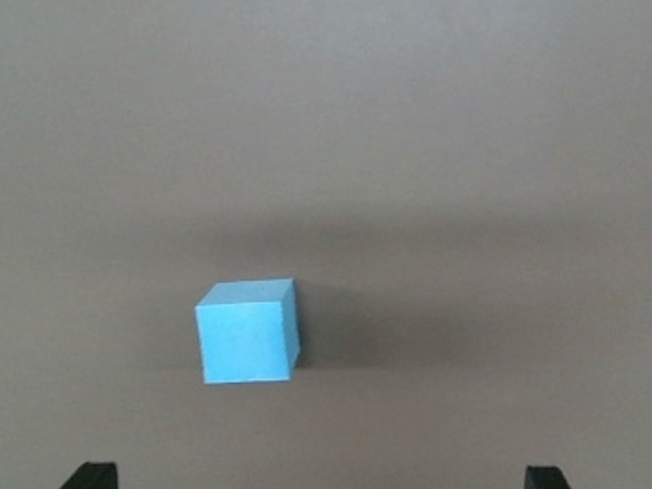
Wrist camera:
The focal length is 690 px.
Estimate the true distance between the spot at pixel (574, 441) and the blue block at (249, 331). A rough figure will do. around 11 in
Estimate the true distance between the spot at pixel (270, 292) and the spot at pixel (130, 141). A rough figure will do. around 6 in
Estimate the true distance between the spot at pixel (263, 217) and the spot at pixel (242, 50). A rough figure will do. around 5 in
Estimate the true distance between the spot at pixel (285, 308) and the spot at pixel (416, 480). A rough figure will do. around 8 in
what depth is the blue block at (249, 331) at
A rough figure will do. around 20 in
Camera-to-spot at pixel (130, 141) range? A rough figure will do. around 21 in
